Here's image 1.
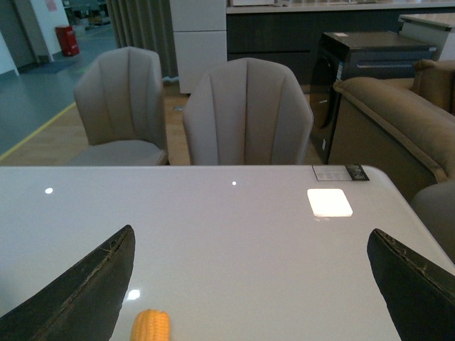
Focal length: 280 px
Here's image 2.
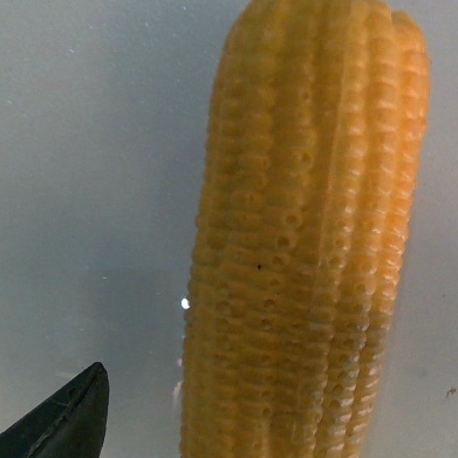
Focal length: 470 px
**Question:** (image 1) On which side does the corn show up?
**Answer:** left

